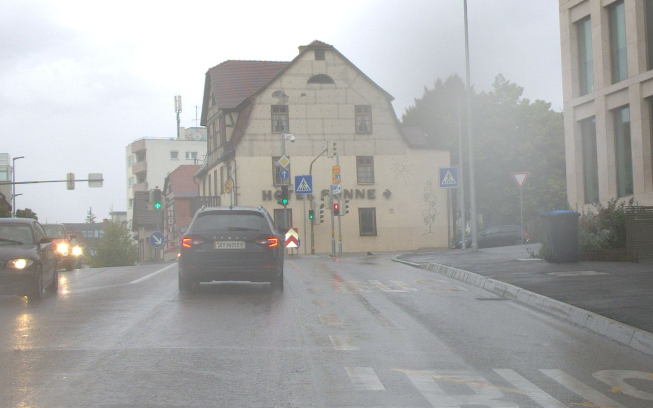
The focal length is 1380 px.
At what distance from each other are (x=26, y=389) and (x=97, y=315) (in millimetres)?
7090

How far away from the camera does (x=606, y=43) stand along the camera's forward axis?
5050 cm

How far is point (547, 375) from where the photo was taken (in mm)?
12043

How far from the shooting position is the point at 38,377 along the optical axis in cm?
1178

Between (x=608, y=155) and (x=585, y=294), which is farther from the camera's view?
(x=608, y=155)

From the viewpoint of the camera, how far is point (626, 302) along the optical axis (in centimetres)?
1759

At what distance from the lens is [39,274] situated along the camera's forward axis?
23.0 metres

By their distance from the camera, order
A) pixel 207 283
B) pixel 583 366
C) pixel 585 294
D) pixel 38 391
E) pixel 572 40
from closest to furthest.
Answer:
pixel 38 391
pixel 583 366
pixel 585 294
pixel 207 283
pixel 572 40

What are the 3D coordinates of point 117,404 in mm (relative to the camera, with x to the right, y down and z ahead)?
(-1522, 1454, 10050)

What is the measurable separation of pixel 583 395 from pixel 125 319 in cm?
775

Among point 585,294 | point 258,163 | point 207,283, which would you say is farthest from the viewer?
point 258,163

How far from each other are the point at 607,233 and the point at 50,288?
14.3 meters

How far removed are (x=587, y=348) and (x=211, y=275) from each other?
29.6 ft

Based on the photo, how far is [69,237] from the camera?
41.6m

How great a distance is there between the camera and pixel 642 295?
18802mm

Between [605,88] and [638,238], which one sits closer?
[638,238]

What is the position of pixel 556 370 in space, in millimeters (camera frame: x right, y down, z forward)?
(2046, 1473, 12322)

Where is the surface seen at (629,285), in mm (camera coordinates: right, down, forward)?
(4559, 1217, 20841)

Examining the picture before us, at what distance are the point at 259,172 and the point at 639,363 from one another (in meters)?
67.2

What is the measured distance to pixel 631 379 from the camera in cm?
1173

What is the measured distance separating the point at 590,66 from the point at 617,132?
3854 millimetres

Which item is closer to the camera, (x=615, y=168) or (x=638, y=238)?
(x=638, y=238)

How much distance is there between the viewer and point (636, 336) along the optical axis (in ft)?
48.6
